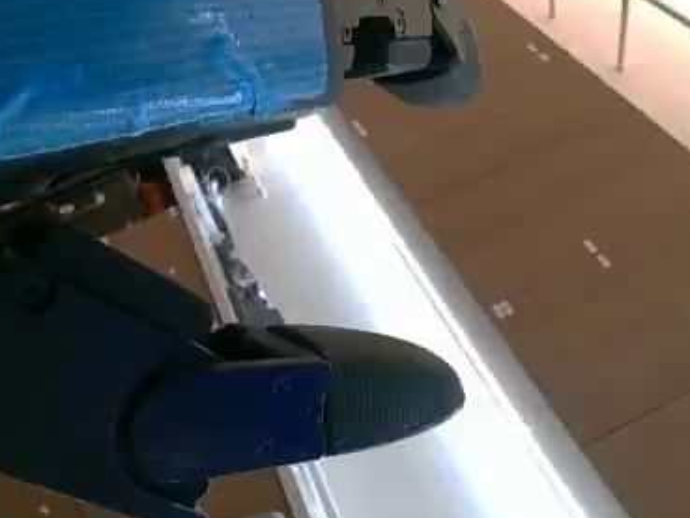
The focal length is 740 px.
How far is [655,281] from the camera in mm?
2054

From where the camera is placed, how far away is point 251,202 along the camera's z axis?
3.046 metres

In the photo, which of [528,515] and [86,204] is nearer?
[528,515]

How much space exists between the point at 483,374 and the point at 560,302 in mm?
321

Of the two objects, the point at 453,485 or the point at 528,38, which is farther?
the point at 528,38

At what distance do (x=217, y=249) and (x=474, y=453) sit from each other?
1272mm

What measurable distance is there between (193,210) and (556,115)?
4.533 ft

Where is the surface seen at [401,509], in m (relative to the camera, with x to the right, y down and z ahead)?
(0.159, 0.714, 2.101)

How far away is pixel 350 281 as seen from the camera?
265.8 cm

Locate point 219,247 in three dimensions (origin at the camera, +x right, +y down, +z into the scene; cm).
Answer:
(-48.8, -4.4, 286.0)

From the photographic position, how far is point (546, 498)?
2001 millimetres

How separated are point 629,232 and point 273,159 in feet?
5.156

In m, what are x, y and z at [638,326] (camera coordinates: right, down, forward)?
(0.792, 0.181, 1.981)

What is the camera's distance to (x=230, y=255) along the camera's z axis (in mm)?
2839

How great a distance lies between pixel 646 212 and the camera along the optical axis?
2216mm

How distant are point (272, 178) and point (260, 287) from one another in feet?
1.903

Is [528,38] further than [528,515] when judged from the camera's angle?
Yes

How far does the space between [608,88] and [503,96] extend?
1.212 feet

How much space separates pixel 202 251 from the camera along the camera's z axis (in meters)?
2.616

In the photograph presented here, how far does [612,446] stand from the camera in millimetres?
1805

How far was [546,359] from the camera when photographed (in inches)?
78.98
